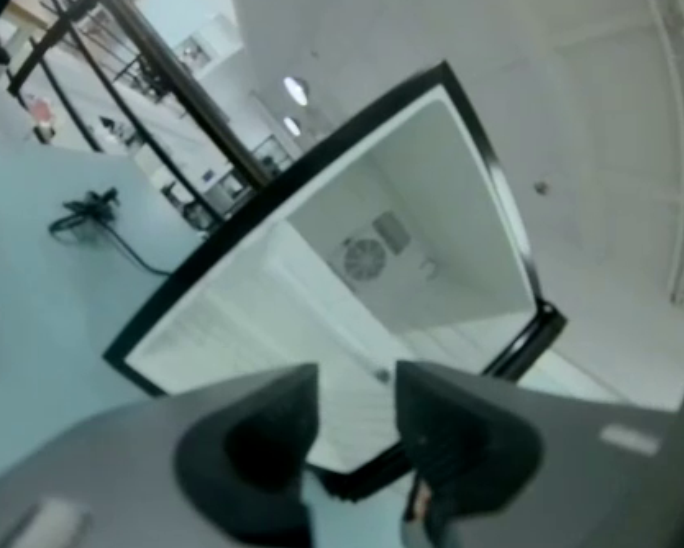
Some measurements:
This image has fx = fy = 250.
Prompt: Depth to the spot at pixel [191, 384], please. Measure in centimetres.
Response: approx. 24.5 centimetres

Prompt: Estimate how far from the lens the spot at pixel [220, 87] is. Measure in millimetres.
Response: approx. 3437 millimetres

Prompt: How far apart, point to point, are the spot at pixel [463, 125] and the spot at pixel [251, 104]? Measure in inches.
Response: approx. 195.7 inches

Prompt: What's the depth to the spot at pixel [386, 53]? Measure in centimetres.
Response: approx. 190.8 centimetres

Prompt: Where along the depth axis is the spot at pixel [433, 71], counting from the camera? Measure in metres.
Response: approx. 0.169 metres

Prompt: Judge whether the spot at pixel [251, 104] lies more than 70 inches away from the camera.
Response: yes

